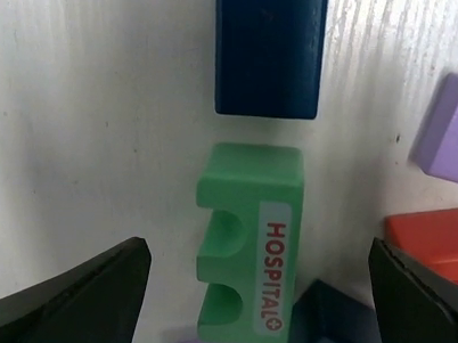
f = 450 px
Sweeping right in the camera image, does the gripper travel toward or away from the red-orange block at pixel (448, 239)?

toward

If you widened the canvas to add room next to the green block at pixel (250, 182) on the side away from the red-orange block at pixel (448, 239), which edge would you extend, right or left?

left

